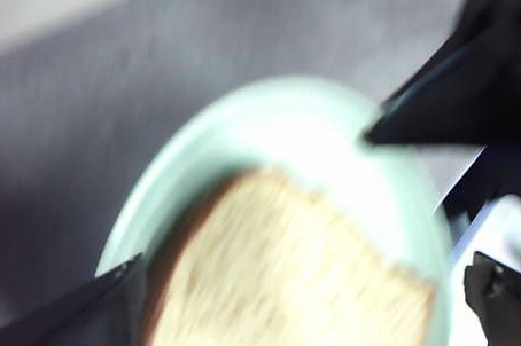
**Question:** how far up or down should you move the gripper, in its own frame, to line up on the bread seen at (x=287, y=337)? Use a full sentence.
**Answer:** The TCP, moving up or down in the end effector's frame to center on the bread seen at (x=287, y=337), needs to go 3.5 centimetres down.

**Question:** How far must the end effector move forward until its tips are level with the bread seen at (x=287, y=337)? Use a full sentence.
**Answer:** Projected onto the approach axis, the distance from the fingertips to the bread seen at (x=287, y=337) comes to 2.6 centimetres.

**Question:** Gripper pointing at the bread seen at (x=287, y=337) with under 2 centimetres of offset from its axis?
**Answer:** nope

